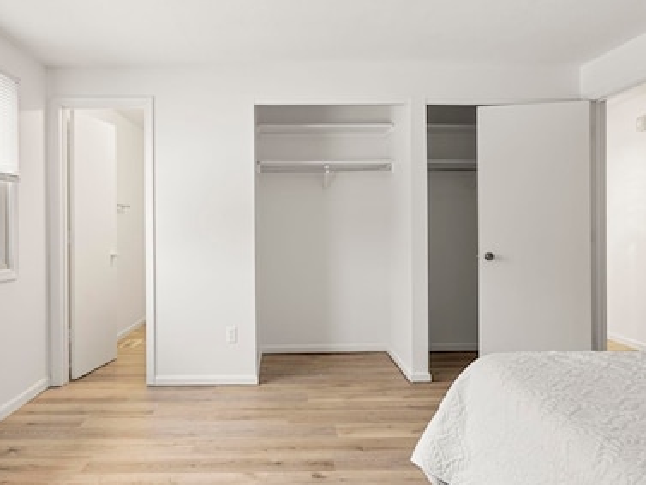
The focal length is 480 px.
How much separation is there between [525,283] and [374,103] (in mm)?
1673

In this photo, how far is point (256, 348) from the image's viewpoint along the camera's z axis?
353 cm

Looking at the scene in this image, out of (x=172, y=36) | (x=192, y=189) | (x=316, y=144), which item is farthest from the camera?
(x=316, y=144)

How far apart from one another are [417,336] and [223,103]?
2.19m

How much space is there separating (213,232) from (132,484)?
5.70 feet

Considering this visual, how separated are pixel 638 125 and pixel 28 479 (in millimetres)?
5151

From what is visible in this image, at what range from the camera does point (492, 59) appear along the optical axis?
134 inches

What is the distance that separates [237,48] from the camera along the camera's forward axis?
10.0 ft

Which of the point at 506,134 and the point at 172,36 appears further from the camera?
the point at 506,134

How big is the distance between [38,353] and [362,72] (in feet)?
9.88

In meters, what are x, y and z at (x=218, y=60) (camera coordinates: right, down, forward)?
(-0.74, -1.27, 3.28)

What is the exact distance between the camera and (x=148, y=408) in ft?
9.94

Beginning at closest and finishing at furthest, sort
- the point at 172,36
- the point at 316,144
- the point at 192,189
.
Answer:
the point at 172,36, the point at 192,189, the point at 316,144

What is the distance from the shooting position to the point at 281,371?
3855mm

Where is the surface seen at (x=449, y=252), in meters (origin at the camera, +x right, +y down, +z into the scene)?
(1.15, 0.08, 4.54)

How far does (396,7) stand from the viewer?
8.26 ft

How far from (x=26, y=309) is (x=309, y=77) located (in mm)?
2477

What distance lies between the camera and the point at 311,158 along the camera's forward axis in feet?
14.1

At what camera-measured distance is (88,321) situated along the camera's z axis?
369 centimetres

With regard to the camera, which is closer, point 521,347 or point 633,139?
point 521,347

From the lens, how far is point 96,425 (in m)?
2.75

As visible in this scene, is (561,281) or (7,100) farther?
(561,281)

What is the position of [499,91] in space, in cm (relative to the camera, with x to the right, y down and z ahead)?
(127, -110, 354)
